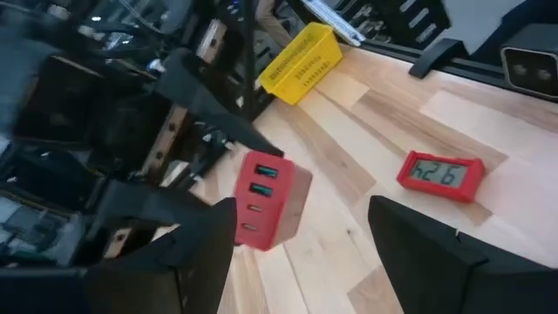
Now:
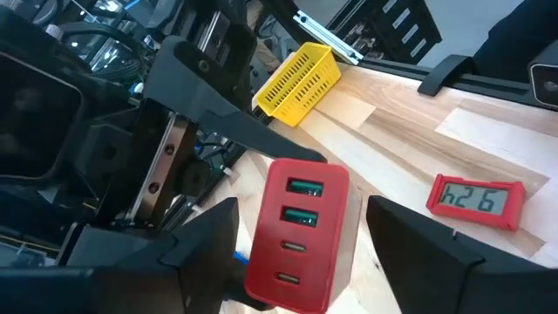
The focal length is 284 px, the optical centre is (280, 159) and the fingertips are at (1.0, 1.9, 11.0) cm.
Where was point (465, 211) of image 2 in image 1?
[429, 184]
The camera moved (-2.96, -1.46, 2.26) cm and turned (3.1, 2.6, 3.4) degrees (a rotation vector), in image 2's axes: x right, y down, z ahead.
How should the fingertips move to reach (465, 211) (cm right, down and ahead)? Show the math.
Match in image 1: (429, 184)
Lens distortion: small
With the camera's turn undone = (429, 184) rotated by (-3.1, -2.6, -3.4) degrees = (415, 190)
Parallax in x = 415 - 465 = -50 px
Pixels from centre = 415 - 280 = 135 px
Depth = (focal length · move right - pixels from centre · move ahead) / parallax = (284 · (-2.96) - 135 · 2.26) / (-50) = (-840.64 - 305.1) / (-50) = -1145.74 / (-50) = 22.9 cm
Right of the camera = (x - centre x) · depth / focal length = (465 - 280) · 22.9 / 284 = 14.9 cm
Down from the camera = (y - centre y) · depth / focal length = (211 - 159) · 22.9 / 284 = 4.2 cm
From the fingertips = (right, down, depth) - fingertips = (14.9, 4.2, 22.9) - (1.0, 1.9, 11.0) = (13.9, 2.3, 11.9) cm
Between the fingers? no
